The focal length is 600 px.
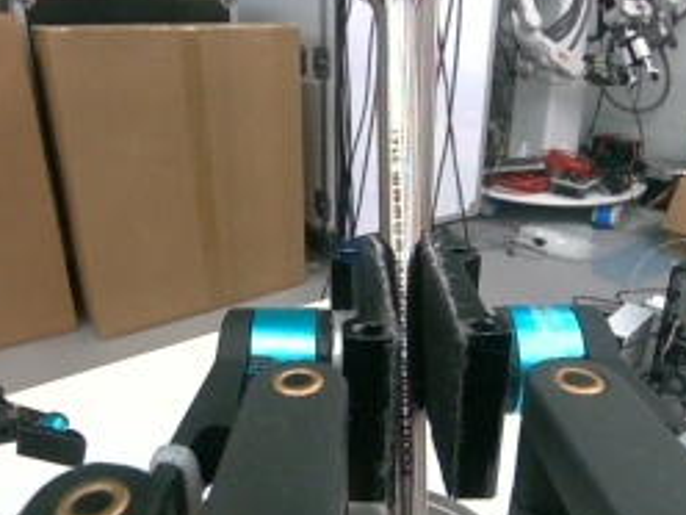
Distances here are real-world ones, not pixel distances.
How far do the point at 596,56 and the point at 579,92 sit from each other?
0.751 ft

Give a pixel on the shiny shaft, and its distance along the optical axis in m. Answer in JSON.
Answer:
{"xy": [402, 101], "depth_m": 0.111}

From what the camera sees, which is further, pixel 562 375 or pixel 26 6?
pixel 26 6

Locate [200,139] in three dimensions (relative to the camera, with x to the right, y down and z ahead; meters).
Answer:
(-0.441, -0.364, 1.860)

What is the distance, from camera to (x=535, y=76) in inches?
108.48

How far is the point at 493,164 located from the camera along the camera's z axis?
2.981m

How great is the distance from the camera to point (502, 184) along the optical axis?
9.430ft

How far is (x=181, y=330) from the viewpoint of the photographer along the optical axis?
196.8 centimetres

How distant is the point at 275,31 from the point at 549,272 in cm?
134.1

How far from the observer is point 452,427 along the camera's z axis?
84 mm

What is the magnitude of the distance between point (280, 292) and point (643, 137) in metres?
2.097

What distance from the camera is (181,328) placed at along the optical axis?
6.543 ft

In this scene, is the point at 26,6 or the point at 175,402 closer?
the point at 175,402

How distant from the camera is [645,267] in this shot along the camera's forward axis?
2353mm

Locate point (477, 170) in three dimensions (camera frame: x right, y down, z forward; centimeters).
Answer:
(56.1, -36.5, 252.9)

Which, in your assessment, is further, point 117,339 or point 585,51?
point 585,51

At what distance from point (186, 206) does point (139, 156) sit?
0.218 meters

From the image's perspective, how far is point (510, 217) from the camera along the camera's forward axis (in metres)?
2.898
